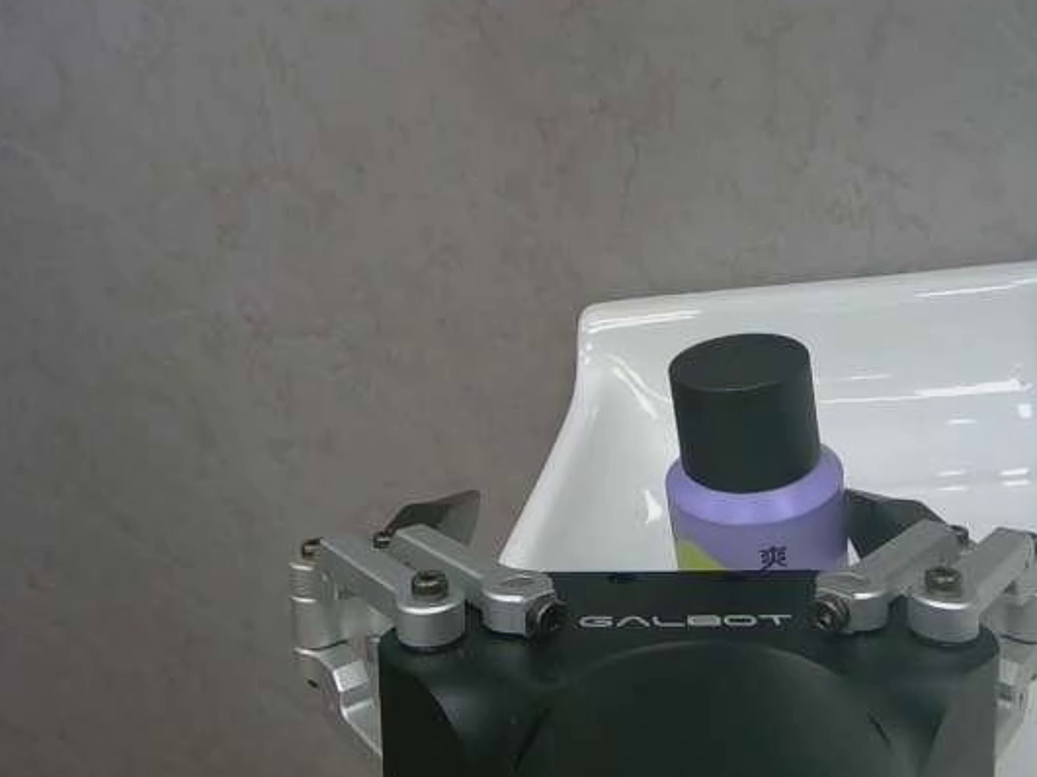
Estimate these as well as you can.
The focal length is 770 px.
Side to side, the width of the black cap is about 1.2 in.
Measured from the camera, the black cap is 6.7 in away.
